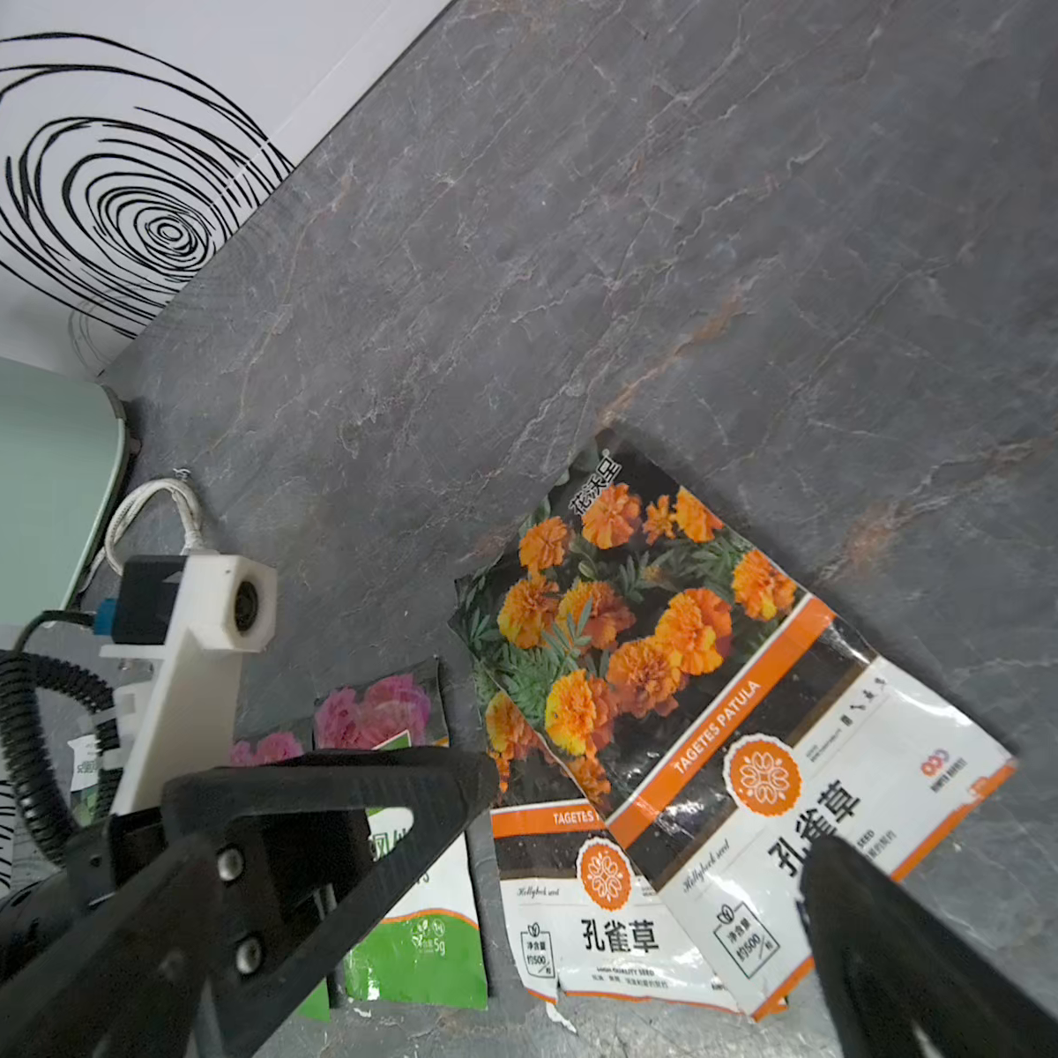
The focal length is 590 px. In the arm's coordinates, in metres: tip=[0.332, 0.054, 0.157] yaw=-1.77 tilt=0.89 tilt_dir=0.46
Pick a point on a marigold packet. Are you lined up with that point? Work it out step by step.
Marigold packet: at (599, 938)
Going straight down, the gripper lands at: (761, 752)
Gap right in the picture: about -0.068 m
Gap up in the picture: about -0.073 m
Picture right, in the arm's axes = (cos(yaw), sin(yaw)) = (cos(-1.77), sin(-1.77)) = (-0.198, -0.980)
Picture up, in the arm's axes = (-sin(yaw), cos(yaw)) = (0.980, -0.198)
Move = gap right * picture right + gap up * picture up = -0.068 * (-0.198, -0.980) + (-0.073) * (0.980, -0.198) = (-0.058, 0.081) m
New position = tip + move = (0.332, 0.054) + (-0.058, 0.081) = (0.274, 0.135) m
Length of the move = sqrt((-0.058)^2 + 0.081^2) = 0.100 m
Lined up (within 0.02 m)? 0.100 >= 0.02, so no
